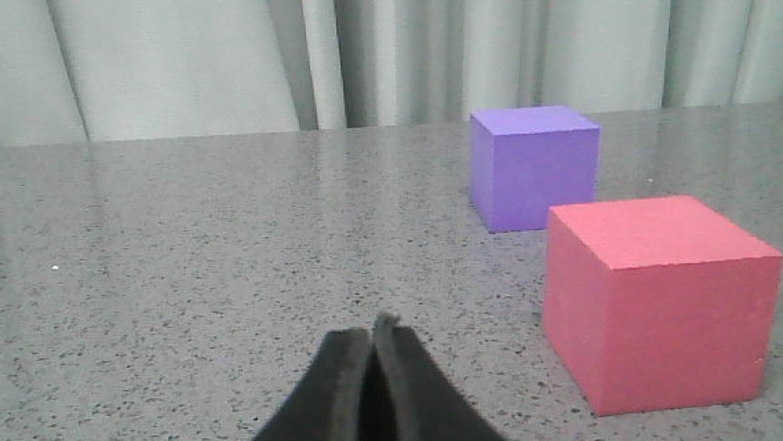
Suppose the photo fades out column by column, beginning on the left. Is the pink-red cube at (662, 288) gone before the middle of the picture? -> No
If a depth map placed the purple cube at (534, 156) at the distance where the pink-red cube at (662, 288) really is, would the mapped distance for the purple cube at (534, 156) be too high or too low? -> Too low
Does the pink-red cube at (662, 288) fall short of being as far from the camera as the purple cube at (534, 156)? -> Yes
